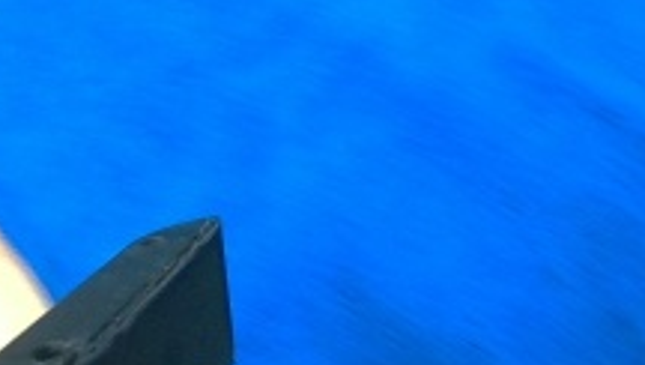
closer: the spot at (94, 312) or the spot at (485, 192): spot at (94, 312)
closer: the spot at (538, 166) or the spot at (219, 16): spot at (538, 166)
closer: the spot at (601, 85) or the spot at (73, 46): spot at (601, 85)
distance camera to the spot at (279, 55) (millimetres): 177
